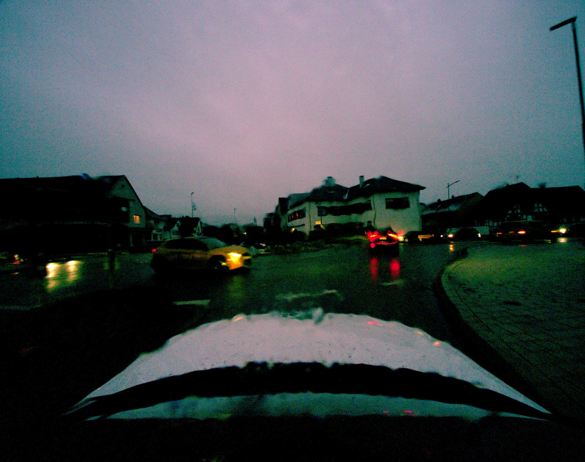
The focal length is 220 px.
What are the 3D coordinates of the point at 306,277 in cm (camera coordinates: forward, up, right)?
(714, -155, 32)

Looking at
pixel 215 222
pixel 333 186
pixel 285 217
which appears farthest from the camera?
pixel 285 217

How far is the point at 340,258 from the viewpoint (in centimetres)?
1118

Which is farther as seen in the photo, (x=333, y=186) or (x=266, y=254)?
(x=333, y=186)

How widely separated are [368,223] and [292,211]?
18356 mm

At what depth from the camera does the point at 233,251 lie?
868cm

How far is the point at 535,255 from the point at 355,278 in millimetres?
7368

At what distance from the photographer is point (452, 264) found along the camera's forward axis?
7589mm

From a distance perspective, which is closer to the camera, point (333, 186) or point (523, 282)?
point (523, 282)

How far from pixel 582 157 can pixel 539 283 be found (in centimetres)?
652

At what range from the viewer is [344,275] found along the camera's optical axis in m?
7.13

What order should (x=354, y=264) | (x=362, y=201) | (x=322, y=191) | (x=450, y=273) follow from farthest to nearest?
(x=322, y=191), (x=362, y=201), (x=354, y=264), (x=450, y=273)

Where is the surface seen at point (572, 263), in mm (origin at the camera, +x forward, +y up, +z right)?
(6496, -991, 8185)

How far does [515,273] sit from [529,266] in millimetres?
1132

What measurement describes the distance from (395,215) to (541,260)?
89.2 ft

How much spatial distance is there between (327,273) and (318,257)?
14.4 ft

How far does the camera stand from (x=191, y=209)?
3304 cm

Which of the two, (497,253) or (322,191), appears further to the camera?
(322,191)

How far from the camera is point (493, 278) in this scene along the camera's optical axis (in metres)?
5.46

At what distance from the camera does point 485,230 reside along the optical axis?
34115 mm

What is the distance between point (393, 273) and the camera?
7.20 meters

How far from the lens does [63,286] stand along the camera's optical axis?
733cm

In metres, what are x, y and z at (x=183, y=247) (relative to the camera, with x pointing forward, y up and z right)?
(8.64, -0.68, -4.48)
